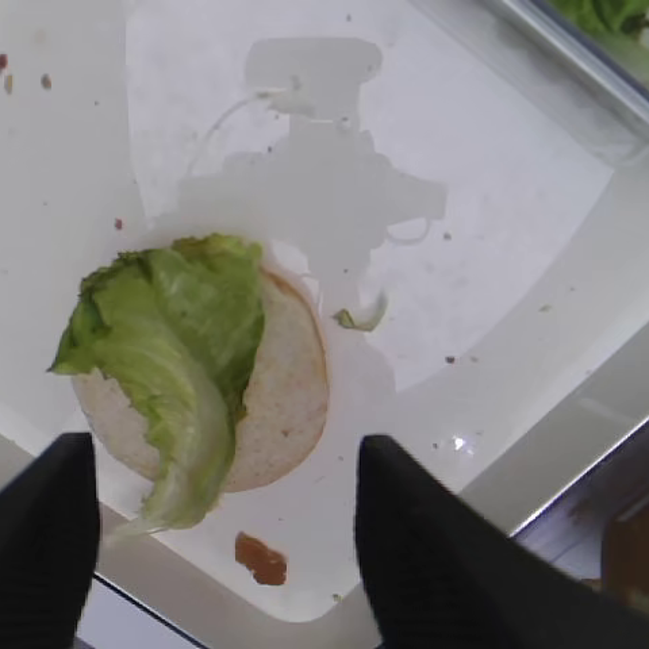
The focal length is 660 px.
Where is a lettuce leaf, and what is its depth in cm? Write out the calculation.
Location: (168, 318)
Edge pixels: (57, 355), (243, 398)
Size in pixels = sqrt((243 - 57)^2 + (398 - 355)^2) = 191 px
True size: about 6.0 cm
Depth = focal length * true size / size in pixels = 660 * 6.0 / 191 = 20.7 cm
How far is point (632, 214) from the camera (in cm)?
20.4
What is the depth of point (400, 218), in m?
0.213
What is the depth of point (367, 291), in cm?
22.2
